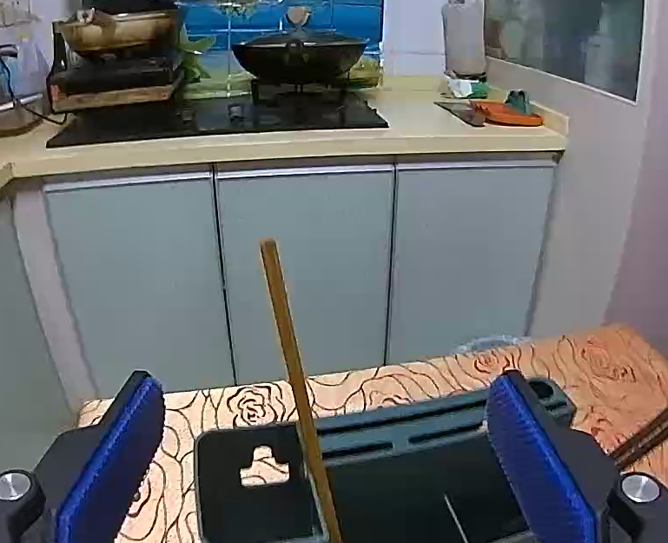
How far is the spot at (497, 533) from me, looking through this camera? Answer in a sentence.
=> The spot at (497, 533) appears at a camera distance of 31.5 centimetres.
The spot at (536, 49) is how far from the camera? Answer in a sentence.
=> Looking through the camera, the spot at (536, 49) is about 117.1 centimetres away.
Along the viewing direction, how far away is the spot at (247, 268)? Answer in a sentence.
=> The spot at (247, 268) appears at a camera distance of 112.2 centimetres.
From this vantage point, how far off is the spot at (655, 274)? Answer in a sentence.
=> Relative to the camera, the spot at (655, 274) sits at a depth of 95.2 centimetres.
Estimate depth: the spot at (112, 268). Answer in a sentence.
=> From where the picture was taken, the spot at (112, 268) is about 107.7 centimetres away.
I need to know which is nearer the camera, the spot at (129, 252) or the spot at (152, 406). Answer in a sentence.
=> Of the spot at (129, 252) and the spot at (152, 406), the camera is closer to the spot at (152, 406).
